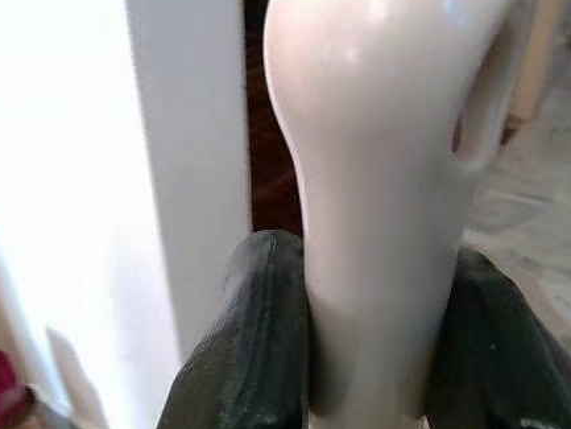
Q1. The spot at (62, 301) or the spot at (325, 226): which one is nearer the camera?
A1. The spot at (325, 226)

Q2. If you stretched a string from the spot at (322, 333) straight to the spot at (230, 205), how long would it be? Use cm. No need to be exact.
A2. About 56 cm

Q3. Tell me how far into the scene the spot at (230, 205) sits, measured from the camera. Use cm. No need to be exact.
A3. About 63 cm

Q4. Depth to the spot at (310, 135), please. Use cm. No need to be exact.
A4. About 6 cm

Q5. Measure how far the spot at (62, 301) and the spot at (310, 135) are from each other. Use cm. No need to be exact.
A5. About 77 cm

Q6. How far into the scene is the spot at (58, 421), counting from the camera? Use cm. No need to be exact.
A6. About 96 cm

Q7. Need the farther of the spot at (203, 102) and the spot at (322, 333) from the camera.
A7. The spot at (203, 102)

Q8. What distance separates the spot at (58, 421) from the spot at (325, 226)? Use cm. No need to be exact.
A8. About 105 cm

